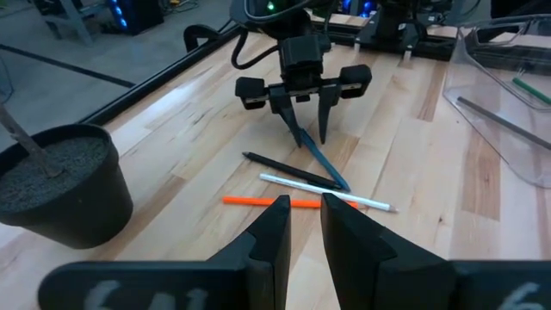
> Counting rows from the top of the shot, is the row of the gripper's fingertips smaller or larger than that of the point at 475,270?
smaller
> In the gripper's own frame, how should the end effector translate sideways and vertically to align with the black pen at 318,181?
right 4.1 cm, down 9.4 cm
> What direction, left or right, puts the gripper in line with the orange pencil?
left
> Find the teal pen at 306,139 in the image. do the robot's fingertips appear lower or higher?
lower
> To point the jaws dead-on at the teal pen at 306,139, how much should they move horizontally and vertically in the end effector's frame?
right 3.1 cm, down 6.1 cm
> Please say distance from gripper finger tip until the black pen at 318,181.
about 24.8 cm
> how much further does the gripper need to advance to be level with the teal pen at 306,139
about 30.3 cm
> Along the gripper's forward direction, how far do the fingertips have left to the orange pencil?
about 20.9 cm
